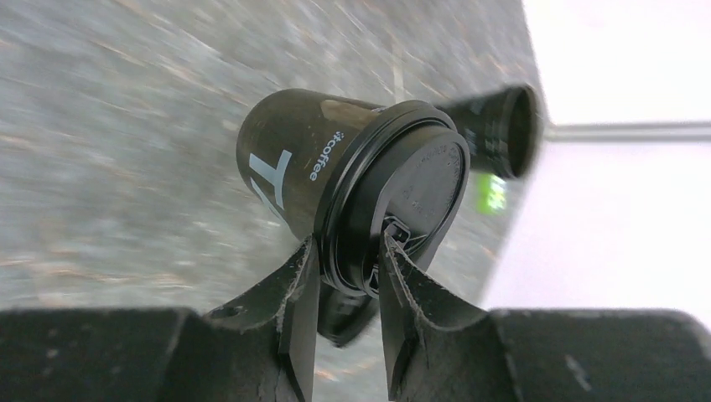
Prompt: checking depth order, the spot at (592, 80) or the spot at (193, 167) nearer the camera?
Response: the spot at (193, 167)

Prompt: delta depth the spot at (157, 264) vs the spot at (78, 70)?
Response: 0.038 m

Prompt: Can you tell how far the spot at (680, 302) is from the camera?
Response: 0.471 m

Prompt: Tell me if the spot at (373, 95) is farther away than the spot at (404, 189). (Y/N)
Response: Y

Prompt: What's the 3D distance the spot at (404, 189) to the spot at (78, 70)?
Response: 0.179 m

Prompt: How far apart are the spot at (680, 302) and the spot at (157, 264) in real space, point to point?
Response: 0.610 m

Prompt: distance the spot at (592, 80) and the spot at (193, 167)
Response: 0.664 m

